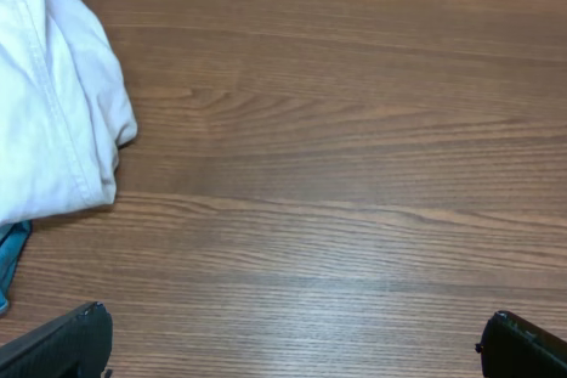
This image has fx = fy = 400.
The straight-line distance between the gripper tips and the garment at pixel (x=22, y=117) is 31.0 centimeters.
